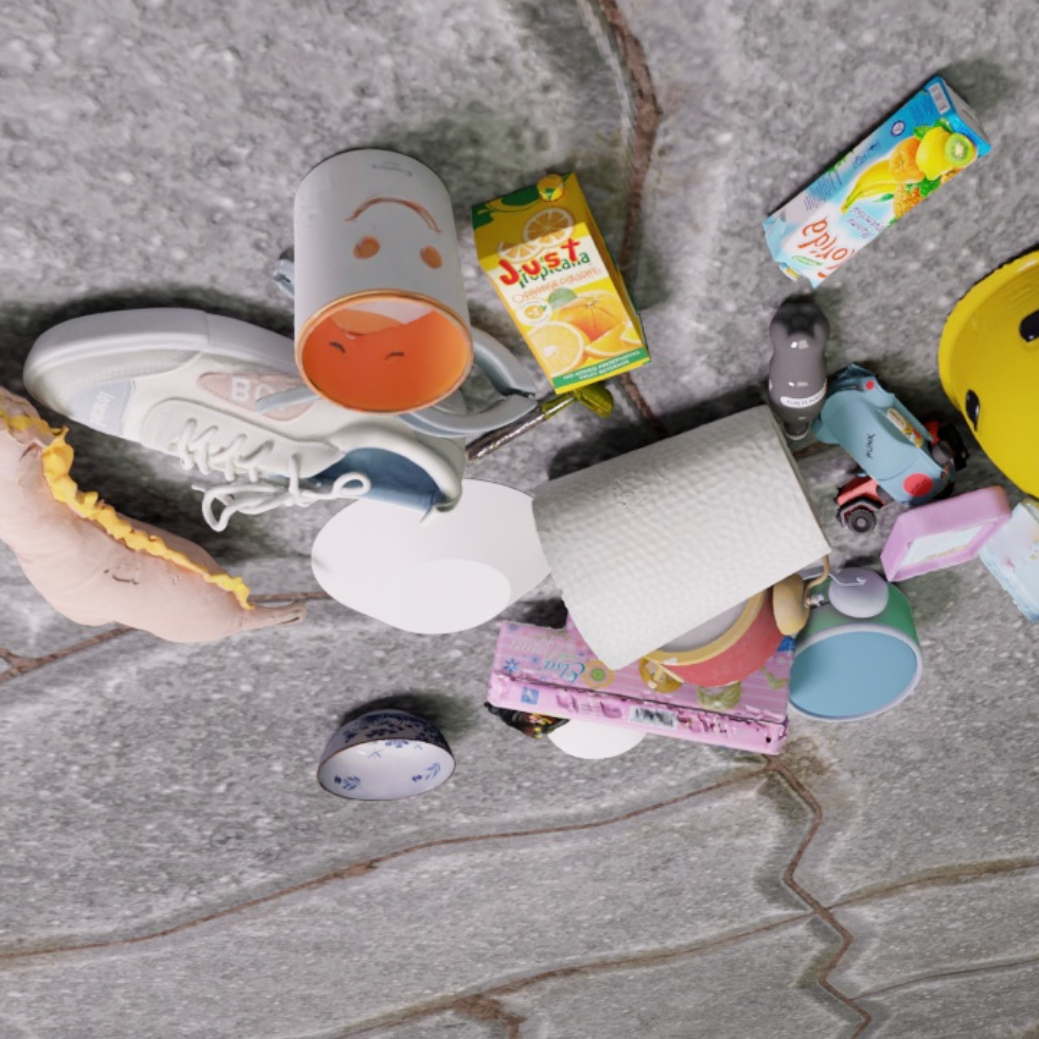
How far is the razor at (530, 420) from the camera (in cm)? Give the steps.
Opposite edges: (466, 445), (612, 395)
Real size parallel to the image plane ≈ 9.6 cm
Size in pixels = √((612 - 466)² + (445 - 395)²) = 154 px
Focal length ≈ 1320 px
Distance from the camera = focal length × real size / size in pixels = 1320 × 9.6 / 154 = 82.3 cm
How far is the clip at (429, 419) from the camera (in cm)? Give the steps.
Opposite edges: (275, 262), (537, 403)
Real size parallel to the image plane ≈ 16.4 cm
Size in pixels = √((537 - 275)² + (403 - 262)²) = 298 px
Distance from the camera = focal length × real size / size in pixels = 1320 × 16.4 / 298 = 72.6 cm
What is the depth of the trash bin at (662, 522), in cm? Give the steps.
Opposite edges: (557, 586), (804, 486)
Real size parallel to the image plane ≈ 17.4 cm
Size in pixels = √((804 - 557)² + (586 - 486)²) = 266 px
Distance from the camera = focal length × real size / size in pixels = 1320 × 17.4 / 266 = 86.3 cm
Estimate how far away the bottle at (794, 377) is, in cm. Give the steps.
Opposite edges: (800, 294), (795, 442)
Real size parallel to the image plane ≈ 9.2 cm
Size in pixels = √((800 - 795)² + (442 - 294)²) = 148 px
Distance from the camera = focal length × real size / size in pixels = 1320 × 9.2 / 148 = 82.1 cm
